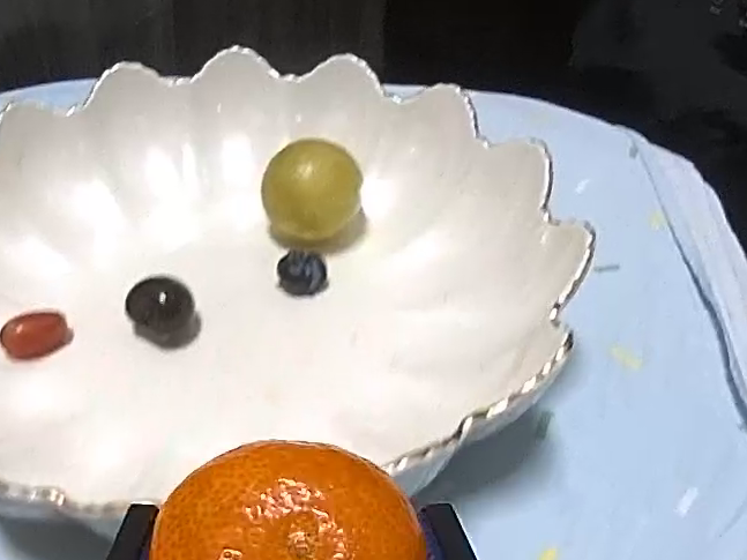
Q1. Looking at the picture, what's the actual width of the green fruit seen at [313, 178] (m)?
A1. 0.045 meters

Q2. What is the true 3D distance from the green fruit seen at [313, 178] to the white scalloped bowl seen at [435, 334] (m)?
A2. 0.089 meters

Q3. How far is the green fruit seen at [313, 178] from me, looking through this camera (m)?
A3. 0.315 meters

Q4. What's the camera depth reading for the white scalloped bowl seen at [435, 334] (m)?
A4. 0.290 meters

